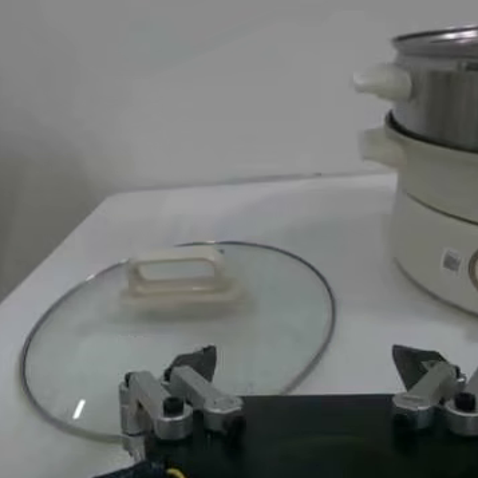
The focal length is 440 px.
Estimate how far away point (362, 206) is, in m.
0.621
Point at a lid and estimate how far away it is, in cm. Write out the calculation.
Pixel: (134, 319)
Edge pixels: (21, 378), (329, 291)
Span in pixels = √((329 - 21)² + (378 - 291)²) = 320 px
True span ≈ 27.9 cm
Depth = focal length × true span / span in pixels = 440 × 27.9 / 320 = 38.4 cm
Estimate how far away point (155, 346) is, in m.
0.382
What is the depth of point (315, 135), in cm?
71.2
